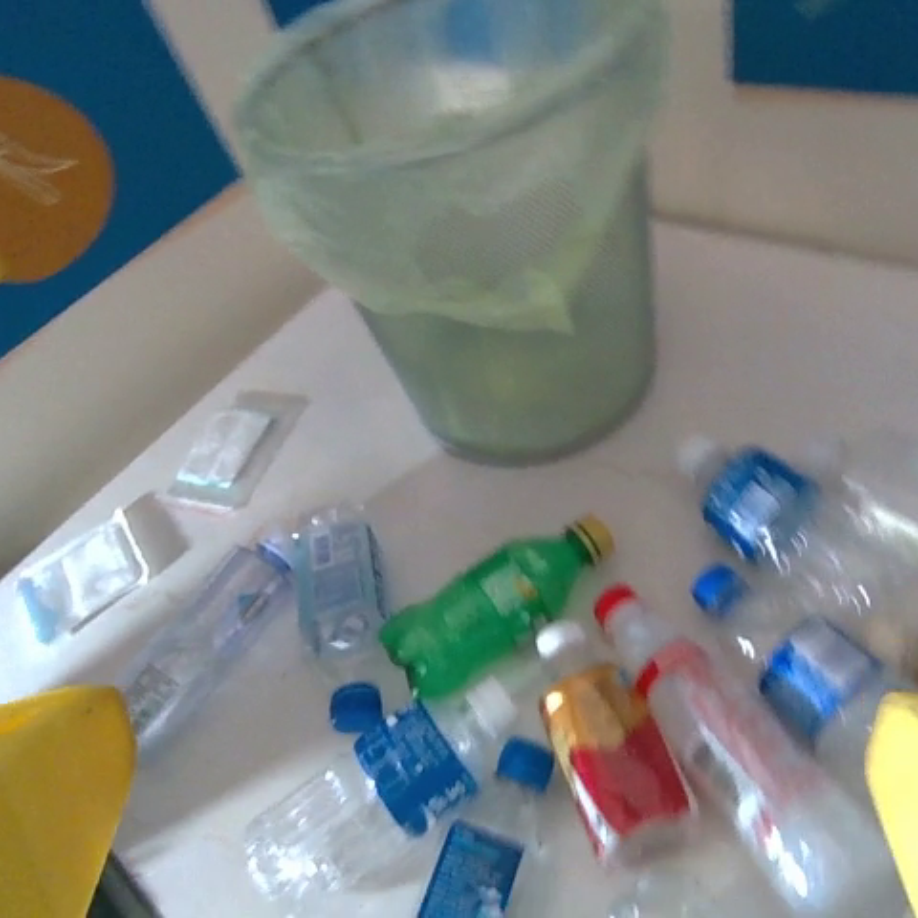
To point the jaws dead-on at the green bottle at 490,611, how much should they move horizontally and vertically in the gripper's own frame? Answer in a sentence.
Move 6 mm left and 217 mm down.
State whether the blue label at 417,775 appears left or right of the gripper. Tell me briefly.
Left, as far as I can tell.
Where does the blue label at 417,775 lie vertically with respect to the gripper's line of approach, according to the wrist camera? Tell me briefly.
Around 259 mm down, I think.
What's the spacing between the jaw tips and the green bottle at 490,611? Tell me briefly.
approx 371 mm
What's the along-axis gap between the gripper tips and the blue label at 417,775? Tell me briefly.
Something like 213 mm.
